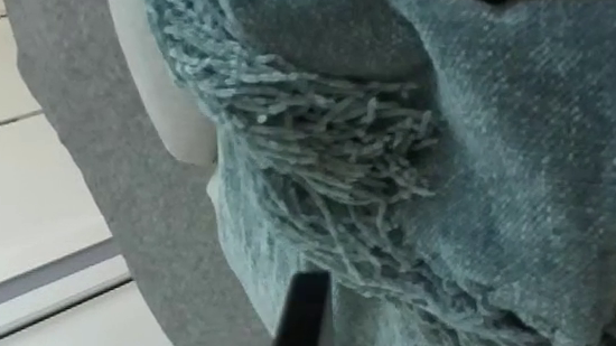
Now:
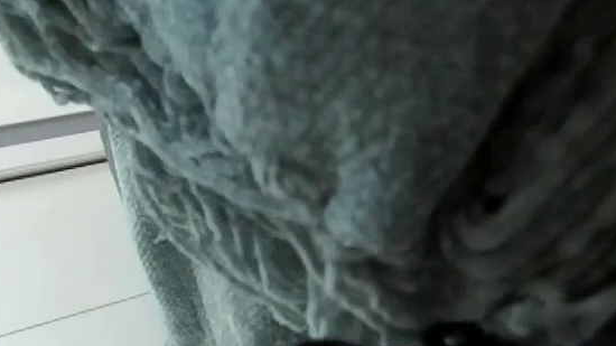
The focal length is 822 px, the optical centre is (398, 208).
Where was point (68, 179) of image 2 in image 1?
[70, 320]
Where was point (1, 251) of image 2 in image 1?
out of view
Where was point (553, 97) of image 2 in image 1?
out of view
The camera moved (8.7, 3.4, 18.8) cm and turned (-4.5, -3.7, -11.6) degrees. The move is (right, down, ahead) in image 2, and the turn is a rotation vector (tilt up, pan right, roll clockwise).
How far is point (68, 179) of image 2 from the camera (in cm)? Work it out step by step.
Same point in image 1: (70, 320)
Lens distortion: small
Without the rotation = (70, 320) rotated by (4.5, 3.7, 11.6) degrees = (122, 192)
Parallax in x = 122 - 68 = 54 px
Pixels from centre = 122 - 398 = -276 px
Depth = (focal length * move right - pixels from centre * move ahead) / parallax = (822 * 8.7 - (-276) * 18.8) / 54 = (7151.4 - (-5188.8)) / 54 = 12340.2 / 54 = 228.5 cm
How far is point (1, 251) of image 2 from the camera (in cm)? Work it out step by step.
Same point in image 1: out of view, so can't triangulate
Depth by eye ~ 215.4 cm
